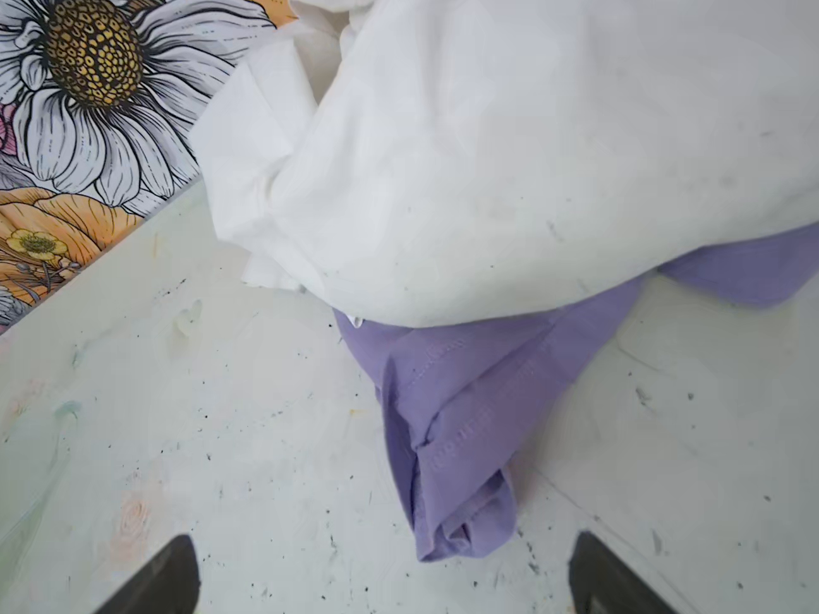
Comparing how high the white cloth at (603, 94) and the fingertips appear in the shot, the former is higher.
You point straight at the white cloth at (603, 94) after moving 3 inches to the right and 3 inches up.
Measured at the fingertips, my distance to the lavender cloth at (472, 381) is 4 inches.
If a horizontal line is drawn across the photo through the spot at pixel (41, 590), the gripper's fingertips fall above it.
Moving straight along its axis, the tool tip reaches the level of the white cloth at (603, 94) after 4 inches.
